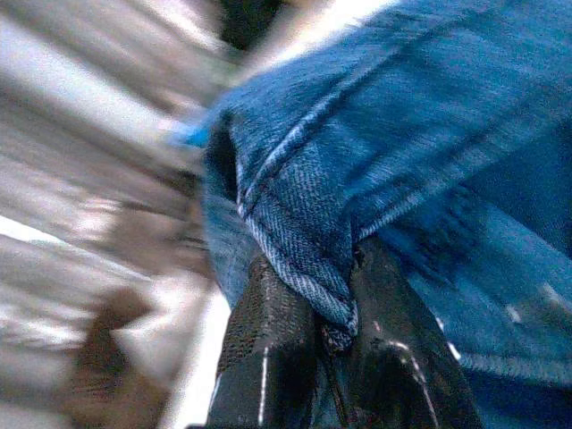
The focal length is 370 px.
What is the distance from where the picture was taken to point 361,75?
0.271 ft

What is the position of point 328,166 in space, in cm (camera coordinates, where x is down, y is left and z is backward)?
(-1.0, -0.9, -7.7)

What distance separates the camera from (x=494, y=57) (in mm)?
86

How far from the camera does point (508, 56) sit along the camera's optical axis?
8.6cm

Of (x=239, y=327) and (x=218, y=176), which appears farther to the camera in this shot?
(x=218, y=176)

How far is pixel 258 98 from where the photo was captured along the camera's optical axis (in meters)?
0.086

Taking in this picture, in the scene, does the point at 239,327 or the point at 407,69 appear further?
the point at 407,69

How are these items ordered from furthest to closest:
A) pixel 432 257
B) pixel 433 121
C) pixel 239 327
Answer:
pixel 432 257
pixel 433 121
pixel 239 327

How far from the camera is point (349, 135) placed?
3.18 inches

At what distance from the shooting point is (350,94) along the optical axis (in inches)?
3.21

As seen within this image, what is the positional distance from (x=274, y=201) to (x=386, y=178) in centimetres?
2.6

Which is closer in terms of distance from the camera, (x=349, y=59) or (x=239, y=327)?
(x=239, y=327)

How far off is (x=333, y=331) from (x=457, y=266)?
57 millimetres

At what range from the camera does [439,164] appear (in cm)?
8.2

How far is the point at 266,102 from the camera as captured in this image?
84mm

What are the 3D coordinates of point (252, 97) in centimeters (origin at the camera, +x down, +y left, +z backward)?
(-2.8, 0.9, -8.8)

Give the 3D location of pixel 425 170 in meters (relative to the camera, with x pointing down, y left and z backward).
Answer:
(-0.010, -0.031, -0.081)

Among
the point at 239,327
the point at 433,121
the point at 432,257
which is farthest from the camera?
the point at 432,257

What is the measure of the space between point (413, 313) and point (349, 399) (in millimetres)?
20

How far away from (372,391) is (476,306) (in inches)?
2.30

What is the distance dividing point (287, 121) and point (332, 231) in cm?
2.6

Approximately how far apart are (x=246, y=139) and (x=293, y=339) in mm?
43

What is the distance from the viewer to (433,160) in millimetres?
82
